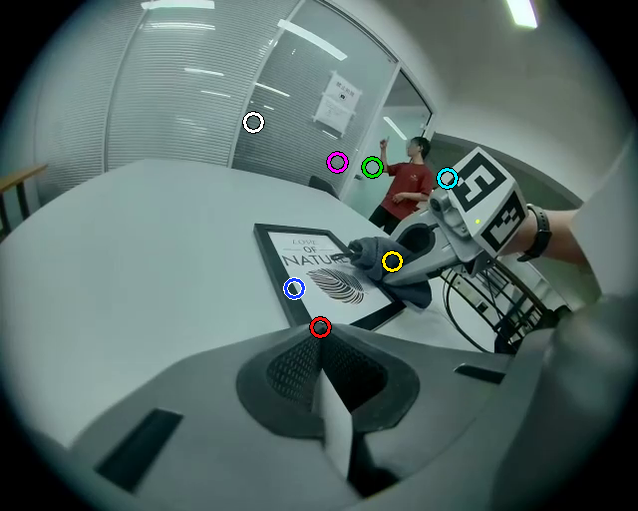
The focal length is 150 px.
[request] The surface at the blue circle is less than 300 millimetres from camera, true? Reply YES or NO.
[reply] YES
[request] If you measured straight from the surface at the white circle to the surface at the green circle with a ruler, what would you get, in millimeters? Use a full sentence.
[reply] From the surface at the white circle to the surface at the green circle it is 2044 millimetres.
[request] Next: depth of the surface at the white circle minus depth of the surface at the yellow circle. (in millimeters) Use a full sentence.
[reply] The surface at the white circle is more remote from the camera than the surface at the yellow circle by 676 millimetres.
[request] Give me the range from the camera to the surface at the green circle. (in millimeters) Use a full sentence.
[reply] The range from the camera to the surface at the green circle is 2284 millimetres.
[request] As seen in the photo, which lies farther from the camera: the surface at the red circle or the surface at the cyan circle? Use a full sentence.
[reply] Between the surface at the red circle and the surface at the cyan circle, the more distant from the lens is the surface at the cyan circle.
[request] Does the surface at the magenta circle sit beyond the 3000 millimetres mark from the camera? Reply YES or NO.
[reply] NO
